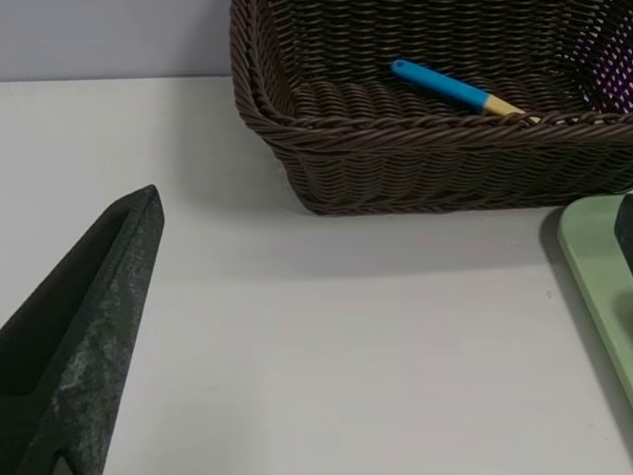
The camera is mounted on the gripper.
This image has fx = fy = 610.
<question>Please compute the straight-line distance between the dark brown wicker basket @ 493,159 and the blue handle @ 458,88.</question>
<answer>12.1 cm</answer>
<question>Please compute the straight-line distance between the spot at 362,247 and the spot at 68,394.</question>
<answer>31.0 cm</answer>
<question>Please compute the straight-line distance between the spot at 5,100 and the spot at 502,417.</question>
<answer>42.4 cm</answer>
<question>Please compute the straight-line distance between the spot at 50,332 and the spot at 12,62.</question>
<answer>46.7 cm</answer>
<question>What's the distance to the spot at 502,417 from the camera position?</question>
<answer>30.9 cm</answer>
